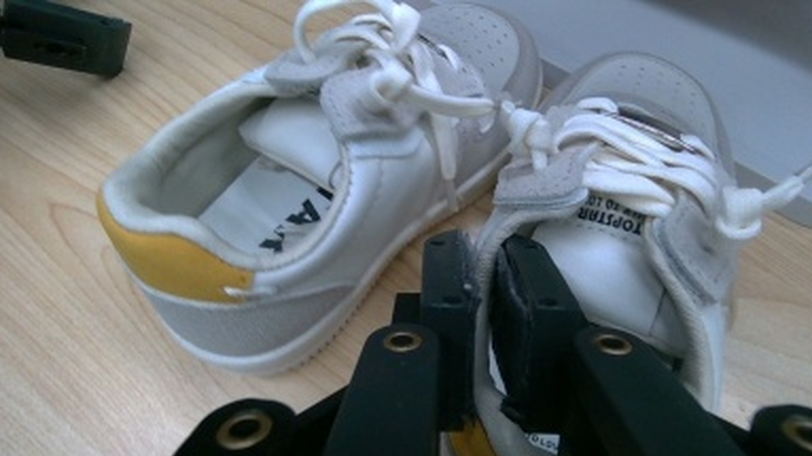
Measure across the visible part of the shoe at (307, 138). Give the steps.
Real span ~ 6.5 cm
Edges: (249, 73), (404, 245)
Span in pixels = sqrt((404 - 249)**2 + (245 - 73)**2) = 232 px
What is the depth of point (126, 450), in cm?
14.0
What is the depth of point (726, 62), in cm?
19.8
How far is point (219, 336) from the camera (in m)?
0.12
